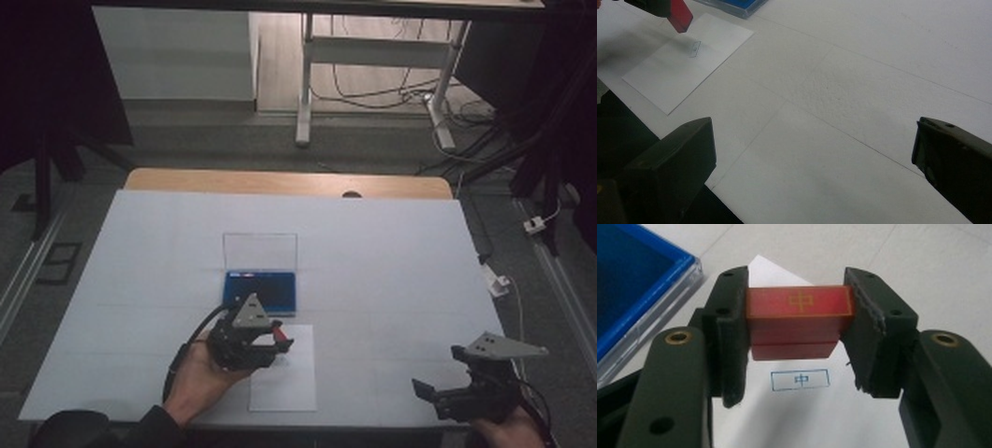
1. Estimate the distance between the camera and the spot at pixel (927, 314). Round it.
18cm.
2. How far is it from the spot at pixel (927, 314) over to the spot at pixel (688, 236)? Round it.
16cm.
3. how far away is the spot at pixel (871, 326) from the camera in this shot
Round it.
9cm.
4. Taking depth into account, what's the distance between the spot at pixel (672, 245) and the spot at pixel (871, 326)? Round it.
13cm.
